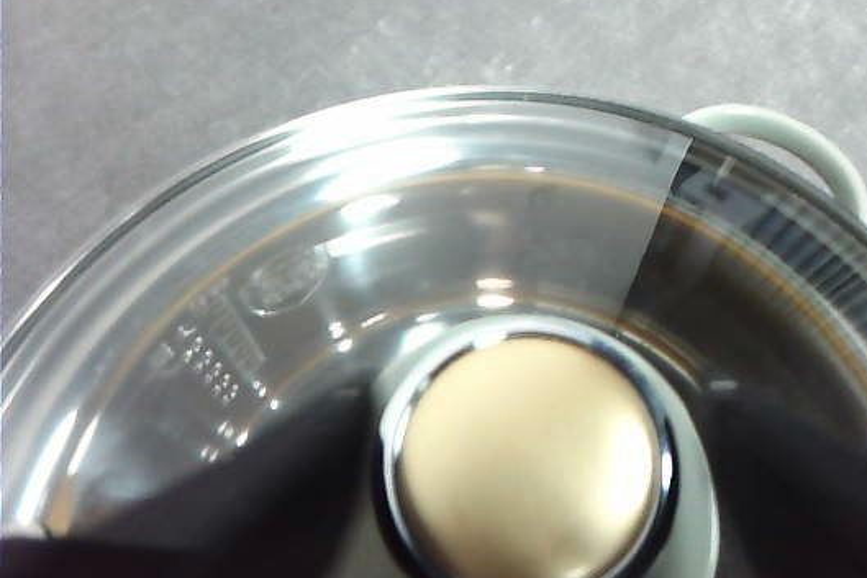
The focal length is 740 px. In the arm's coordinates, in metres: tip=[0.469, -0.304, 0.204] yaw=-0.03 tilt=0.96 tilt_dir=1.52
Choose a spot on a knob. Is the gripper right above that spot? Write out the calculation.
Knob: pixel (533, 469)
Where the gripper would land: (536, 390)
Offset right in the picture ~ 0.000 m
Offset up in the picture ~ -0.018 m
Picture right, in the arm's axes = (cos(yaw), sin(yaw)) = (cos(-0.03), sin(-0.03)) = (1.000, -0.030)
Picture up, in the arm's axes = (-sin(yaw), cos(yaw)) = (0.030, 1.000)
Move = offset right * picture right + offset up * picture up = 0.000 * (1.000, -0.030) + (-0.018) * (0.030, 1.000) = (-0.001, -0.018) m
Target = tip + move = (0.469, -0.304) + (-0.001, -0.018) = (0.468, -0.322) m
Distance to move = sqrt((-0.001)**2 + (-0.018)**2) = 0.018 m
Lined up (within 0.02 m)? 0.018 < 0.02, so yes
